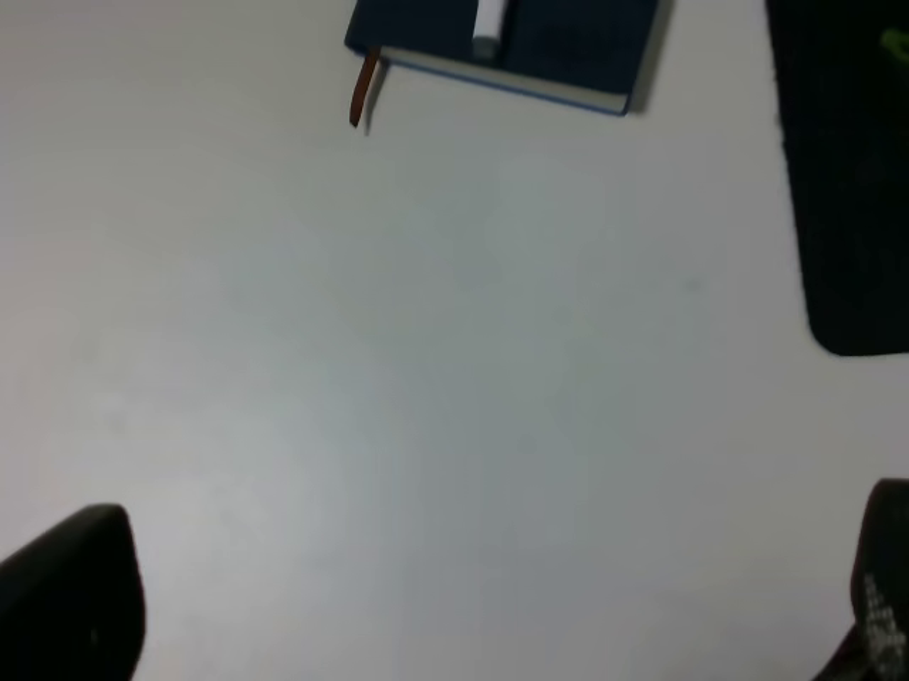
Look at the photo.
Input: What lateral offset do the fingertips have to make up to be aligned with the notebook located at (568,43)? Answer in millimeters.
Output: Roughly 53 millimeters right.
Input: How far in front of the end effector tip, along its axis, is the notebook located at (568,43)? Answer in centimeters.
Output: It's 36.7 centimeters.
